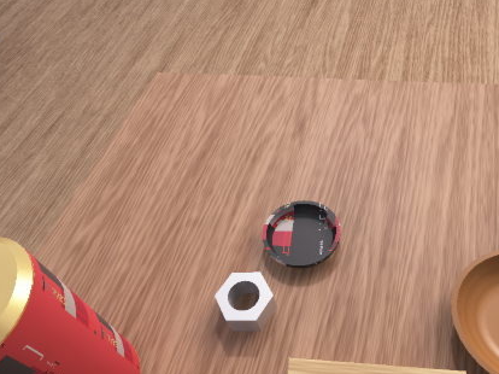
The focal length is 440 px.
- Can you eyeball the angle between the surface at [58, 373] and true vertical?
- About 0°.
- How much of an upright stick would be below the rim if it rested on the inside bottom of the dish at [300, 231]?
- About 8 mm.
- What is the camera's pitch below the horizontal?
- About 48°.
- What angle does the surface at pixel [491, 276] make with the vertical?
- About 50°.
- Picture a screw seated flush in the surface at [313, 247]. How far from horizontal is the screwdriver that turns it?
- About 90°.
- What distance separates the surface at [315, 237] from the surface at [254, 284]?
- About 58 mm.
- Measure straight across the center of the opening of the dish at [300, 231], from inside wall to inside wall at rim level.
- About 48 mm.
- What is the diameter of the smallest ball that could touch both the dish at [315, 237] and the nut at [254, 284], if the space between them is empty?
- About 15 mm.
